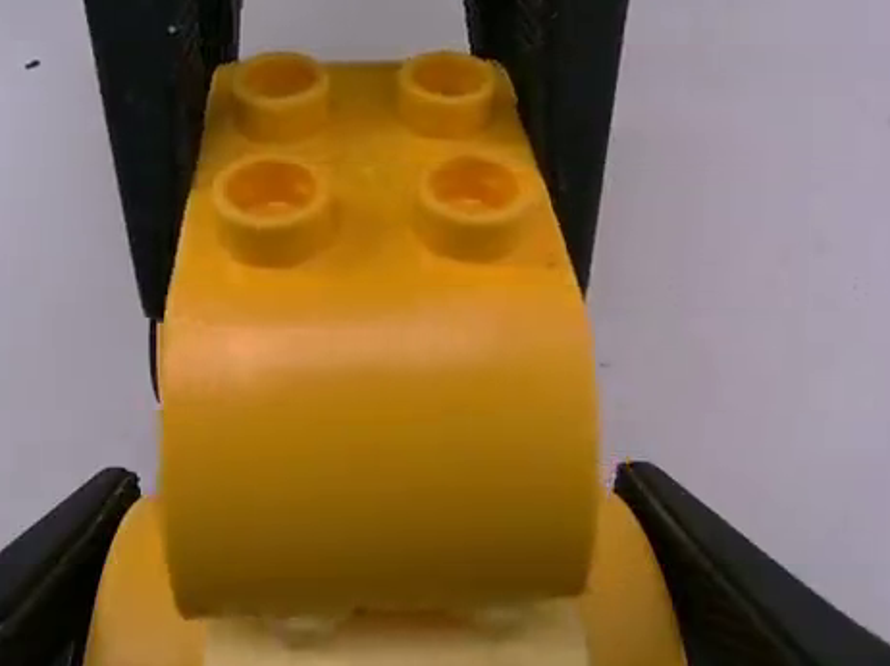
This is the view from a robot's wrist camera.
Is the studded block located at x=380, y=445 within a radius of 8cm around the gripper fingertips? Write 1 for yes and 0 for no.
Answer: 1
